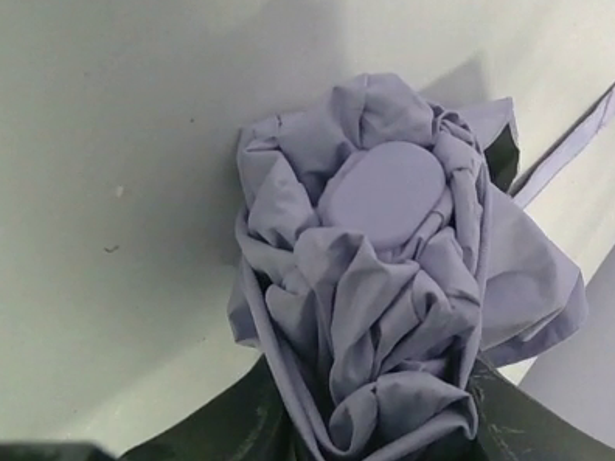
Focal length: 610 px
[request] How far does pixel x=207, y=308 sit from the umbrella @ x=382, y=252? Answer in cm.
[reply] Roughly 4.4 centimeters.
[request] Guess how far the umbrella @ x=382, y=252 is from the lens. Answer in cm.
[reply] Roughly 10.1 centimeters.
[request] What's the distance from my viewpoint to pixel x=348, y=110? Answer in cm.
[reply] Roughly 11.4 centimeters.
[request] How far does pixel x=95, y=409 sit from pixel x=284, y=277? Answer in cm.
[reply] Roughly 4.6 centimeters.
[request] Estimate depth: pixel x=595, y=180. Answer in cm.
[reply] Roughly 39.7 centimeters.
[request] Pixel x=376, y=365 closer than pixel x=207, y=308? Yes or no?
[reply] Yes.
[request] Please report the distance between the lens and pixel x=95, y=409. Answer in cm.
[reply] Roughly 11.6 centimeters.
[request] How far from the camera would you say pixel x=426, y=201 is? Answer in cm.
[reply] Roughly 10.7 centimeters.
